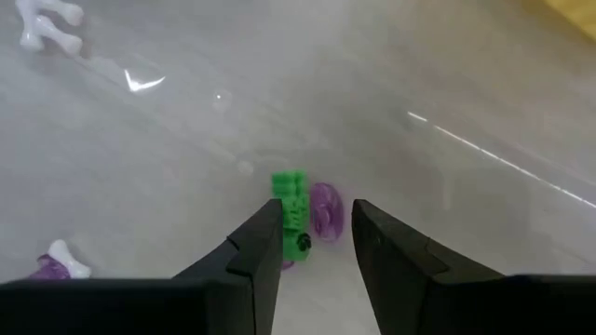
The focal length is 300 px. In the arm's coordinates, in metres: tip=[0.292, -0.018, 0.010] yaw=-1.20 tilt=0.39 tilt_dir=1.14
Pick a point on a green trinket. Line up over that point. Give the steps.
Green trinket: pixel (291, 209)
Spot straight below the gripper: (329, 210)
Gap right in the image ~ -0.013 m
Gap up in the image ~ 0.002 m
Image right, in the arm's axes = (cos(yaw), sin(yaw)) = (cos(-1.20), sin(-1.20)) = (0.362, -0.932)
Image up, in the arm's axes = (-sin(yaw), cos(yaw)) = (0.932, 0.362)
Move = gap right * image right + gap up * image up = -0.013 * (0.362, -0.932) + 0.002 * (0.932, 0.362) = (-0.003, 0.013) m
Target = tip + move = (0.292, -0.018) + (-0.003, 0.013) = (0.289, -0.005) m
Length of the move = sqrt((-0.003)**2 + 0.013**2) = 0.013 m
Lined up already (within 0.02 m)? 0.013 < 0.02, so yes
